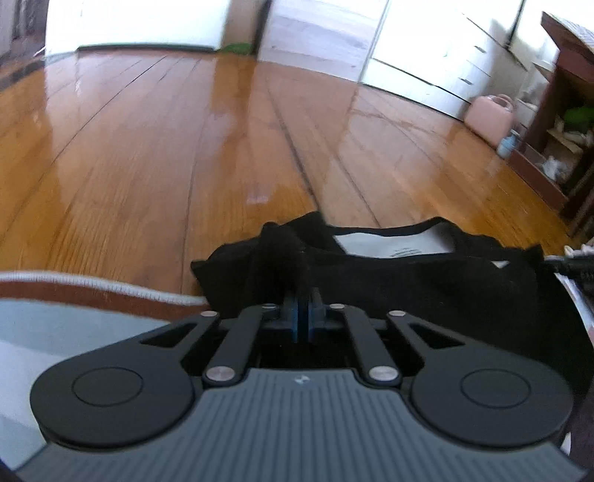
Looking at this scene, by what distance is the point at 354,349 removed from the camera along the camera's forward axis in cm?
7.5

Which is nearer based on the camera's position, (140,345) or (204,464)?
(204,464)

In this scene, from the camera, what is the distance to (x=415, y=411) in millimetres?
48

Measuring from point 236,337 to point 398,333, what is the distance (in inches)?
2.04

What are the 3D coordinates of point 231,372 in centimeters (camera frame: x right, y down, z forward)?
(-1.8, 3.4, 6.2)

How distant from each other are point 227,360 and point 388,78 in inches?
51.28

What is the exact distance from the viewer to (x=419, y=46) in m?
0.931

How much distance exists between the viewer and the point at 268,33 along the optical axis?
0.962 metres

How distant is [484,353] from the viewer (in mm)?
62

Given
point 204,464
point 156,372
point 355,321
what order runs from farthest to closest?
point 355,321 > point 156,372 > point 204,464

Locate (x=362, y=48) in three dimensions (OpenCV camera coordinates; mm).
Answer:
(258, -825, 974)

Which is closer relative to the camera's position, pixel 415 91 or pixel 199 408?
pixel 199 408

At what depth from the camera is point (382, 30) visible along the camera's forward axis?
0.908 m

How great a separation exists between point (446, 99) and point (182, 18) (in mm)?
1358

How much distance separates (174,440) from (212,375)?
23 mm

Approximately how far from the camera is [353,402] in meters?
0.052

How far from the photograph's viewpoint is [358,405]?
0.168 feet
